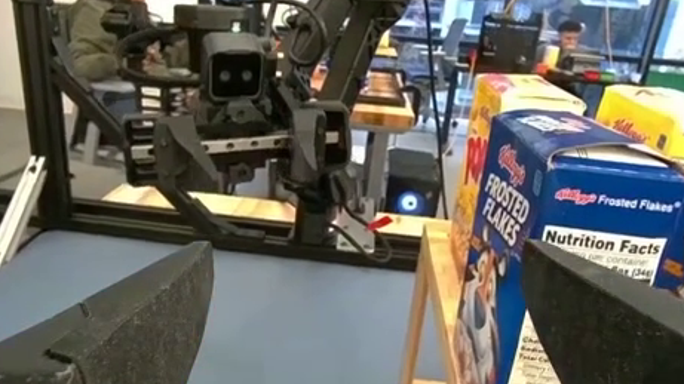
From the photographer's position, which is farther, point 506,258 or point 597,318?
point 506,258

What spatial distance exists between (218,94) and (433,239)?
0.203 metres

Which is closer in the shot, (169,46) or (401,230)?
(169,46)

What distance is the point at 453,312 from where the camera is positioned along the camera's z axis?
27.6 cm

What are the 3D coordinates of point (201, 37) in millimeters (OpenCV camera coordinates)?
(-121, -132, 406)

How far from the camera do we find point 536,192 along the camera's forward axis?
5.97 inches

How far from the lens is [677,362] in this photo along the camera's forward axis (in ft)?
0.217

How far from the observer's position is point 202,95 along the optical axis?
386 mm

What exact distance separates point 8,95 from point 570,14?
4.429m

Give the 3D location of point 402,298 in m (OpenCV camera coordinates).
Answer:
(0.073, 0.129, 0.587)

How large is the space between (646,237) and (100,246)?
642mm

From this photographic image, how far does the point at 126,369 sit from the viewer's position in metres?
0.069

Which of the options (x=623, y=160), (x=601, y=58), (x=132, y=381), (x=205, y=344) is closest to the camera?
(x=132, y=381)

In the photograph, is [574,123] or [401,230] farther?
[401,230]

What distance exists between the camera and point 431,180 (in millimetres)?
2070

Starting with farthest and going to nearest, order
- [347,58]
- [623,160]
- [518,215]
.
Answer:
1. [347,58]
2. [518,215]
3. [623,160]

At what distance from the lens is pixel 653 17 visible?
12.087 feet

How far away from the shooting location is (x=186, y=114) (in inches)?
13.82

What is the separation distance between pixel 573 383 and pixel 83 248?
25.97 inches

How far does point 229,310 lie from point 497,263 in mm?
409

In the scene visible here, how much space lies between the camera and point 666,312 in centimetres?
7.2

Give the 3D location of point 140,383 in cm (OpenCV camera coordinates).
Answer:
(-3.1, 2.9, 7.3)

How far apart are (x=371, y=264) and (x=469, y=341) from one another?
1.436 ft
